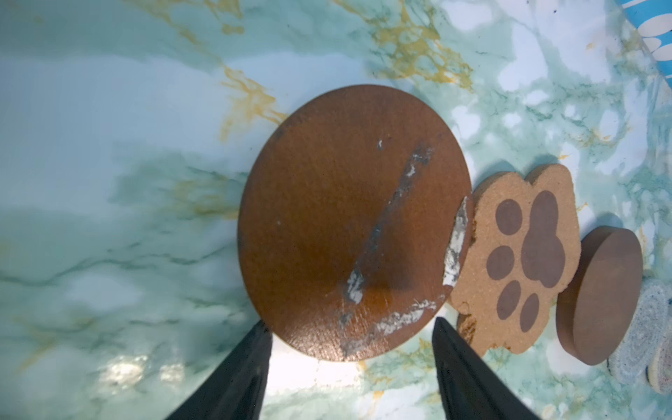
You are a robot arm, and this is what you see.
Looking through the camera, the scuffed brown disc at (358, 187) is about 10.2 centimeters away.
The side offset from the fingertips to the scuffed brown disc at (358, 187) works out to 0.5 centimeters right.
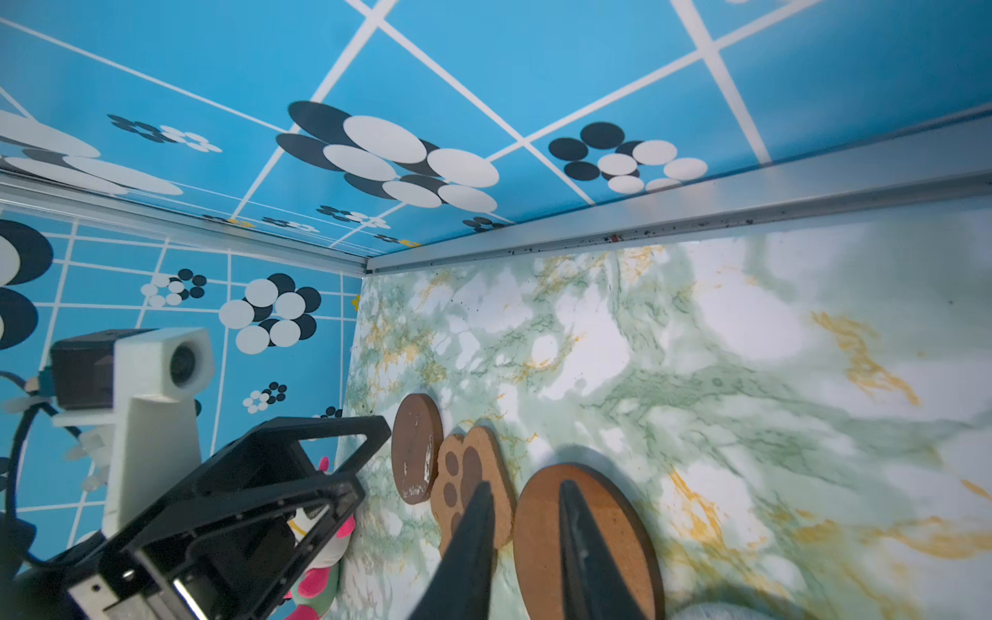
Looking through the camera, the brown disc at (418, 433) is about 37.3 centimeters away.
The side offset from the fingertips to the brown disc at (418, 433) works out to 10.6 centimeters left.
